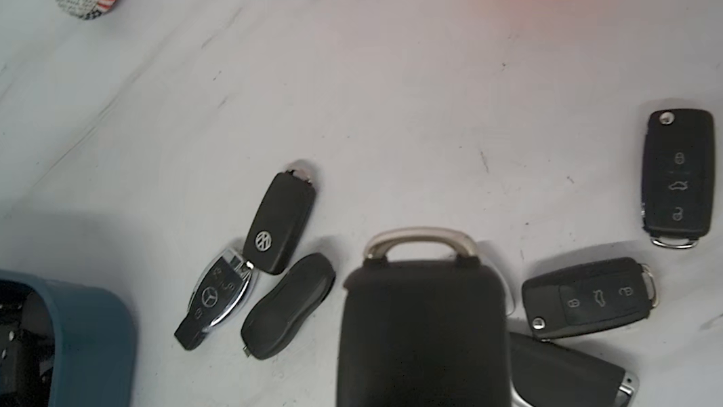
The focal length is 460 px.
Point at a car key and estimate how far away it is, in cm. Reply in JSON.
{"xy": [591, 297], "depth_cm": 24.4}
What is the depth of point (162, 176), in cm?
36.6
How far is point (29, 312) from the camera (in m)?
0.368
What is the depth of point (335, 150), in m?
0.322
